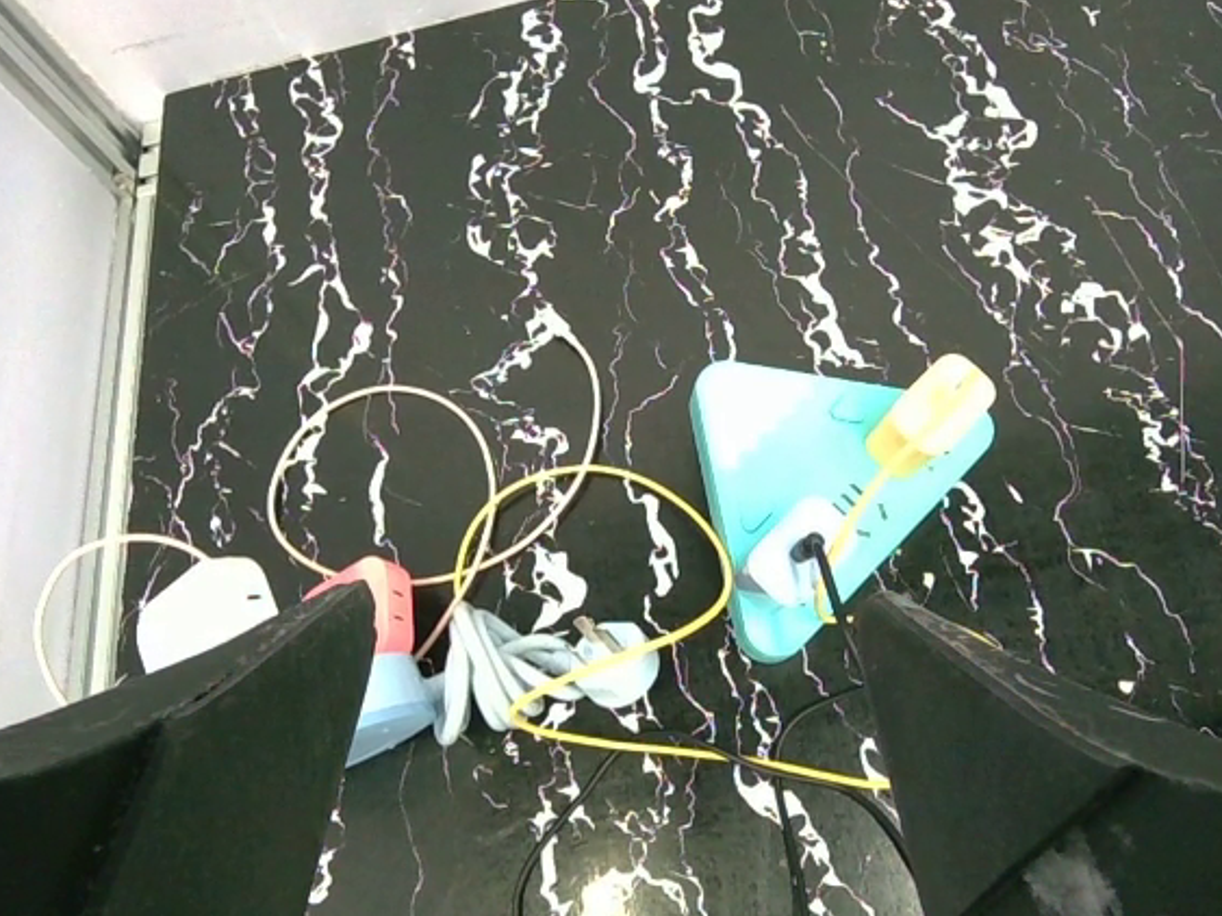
Operator: Can u tell how long the yellow plug at (x=943, y=404) is
Report lengths in cm. Roughly is fine. Say it as you would aloud.
Robot: six centimetres
Operator: Is the yellow plug at (x=943, y=404)'s width bigger than 3.9 centimetres?
Robot: no
